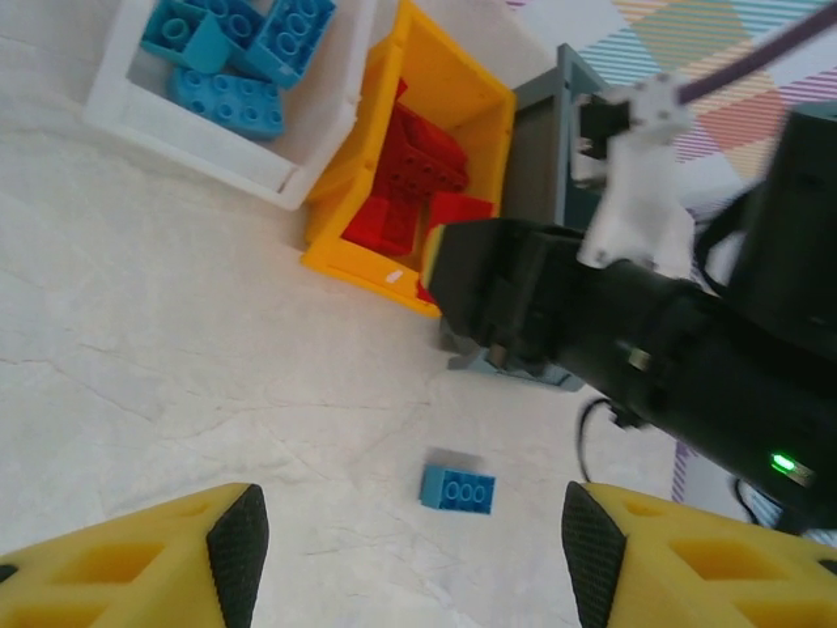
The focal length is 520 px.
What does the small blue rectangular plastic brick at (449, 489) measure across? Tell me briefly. Around 3.0 centimeters across.
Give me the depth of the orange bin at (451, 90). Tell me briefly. 38.9 centimeters.
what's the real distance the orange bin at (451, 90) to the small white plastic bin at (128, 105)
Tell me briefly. Roughly 22.9 centimeters in a straight line.
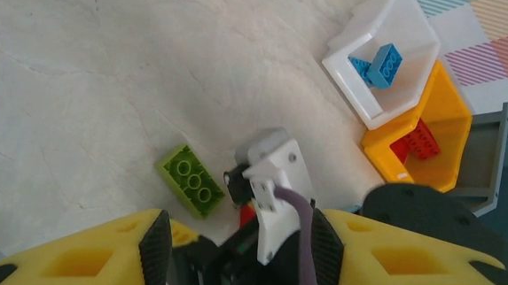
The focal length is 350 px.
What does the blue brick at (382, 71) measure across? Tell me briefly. Around 3.8 centimeters across.
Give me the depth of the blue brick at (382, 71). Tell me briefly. 46.8 centimeters.
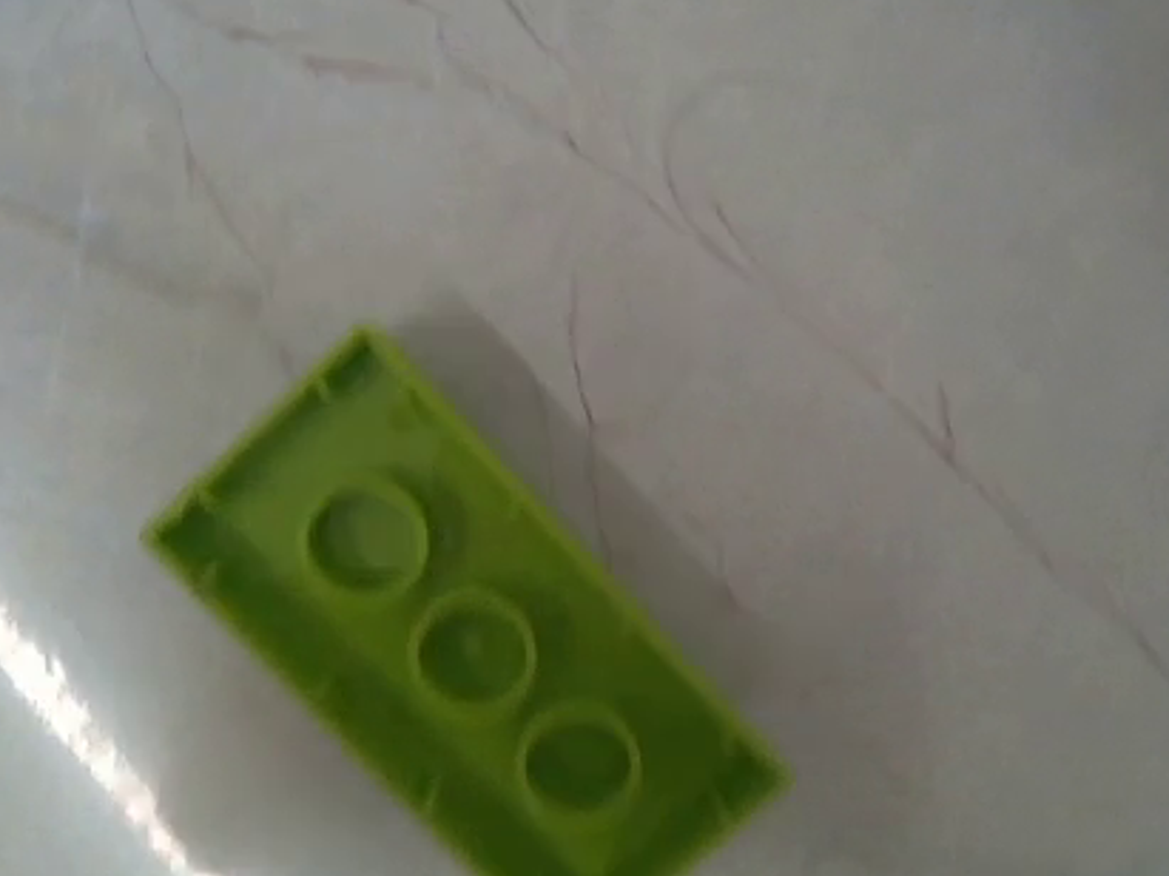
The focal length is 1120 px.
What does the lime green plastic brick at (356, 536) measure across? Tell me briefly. Around 3.1 centimeters across.
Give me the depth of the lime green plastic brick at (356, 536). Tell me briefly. 11.5 centimeters.
